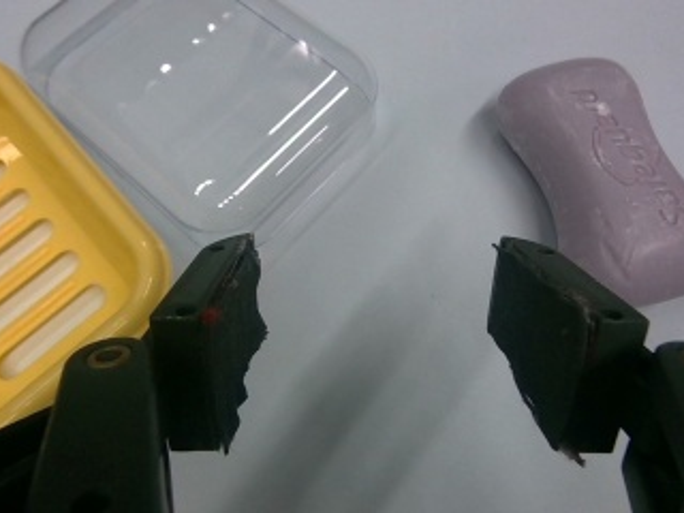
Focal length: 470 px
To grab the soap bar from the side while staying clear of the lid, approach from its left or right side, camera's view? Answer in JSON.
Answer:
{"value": "right"}
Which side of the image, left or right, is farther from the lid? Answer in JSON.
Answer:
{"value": "right"}
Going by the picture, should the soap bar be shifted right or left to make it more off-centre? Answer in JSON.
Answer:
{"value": "right"}
